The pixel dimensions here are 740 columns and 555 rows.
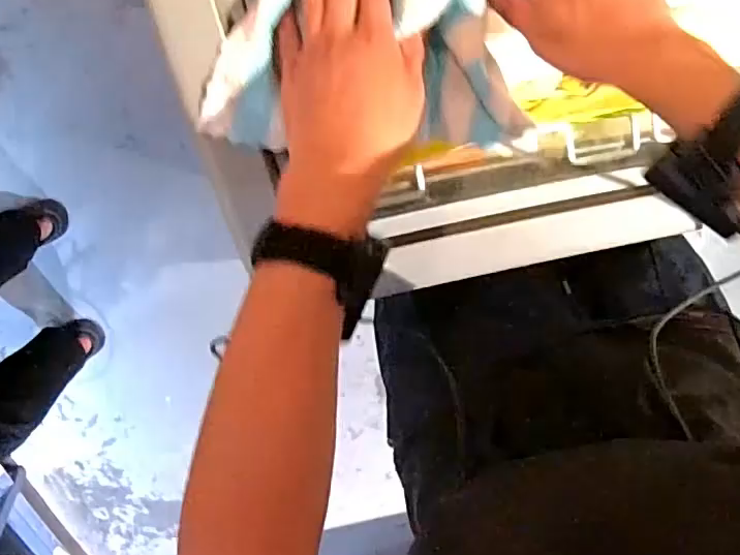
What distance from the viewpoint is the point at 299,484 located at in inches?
11.38

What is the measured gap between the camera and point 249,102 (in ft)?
1.365

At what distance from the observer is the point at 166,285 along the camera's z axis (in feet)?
4.847

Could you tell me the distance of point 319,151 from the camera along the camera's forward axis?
0.350m

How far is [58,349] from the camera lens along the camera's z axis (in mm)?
1308

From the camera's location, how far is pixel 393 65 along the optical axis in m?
0.367

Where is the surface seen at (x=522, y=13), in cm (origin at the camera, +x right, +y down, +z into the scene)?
(9.1, -16.8, 36.7)

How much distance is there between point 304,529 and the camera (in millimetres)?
288

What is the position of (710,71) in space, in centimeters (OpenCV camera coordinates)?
(17.6, -11.3, 29.0)

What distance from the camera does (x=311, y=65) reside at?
37.8 cm

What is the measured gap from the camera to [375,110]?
0.356 metres
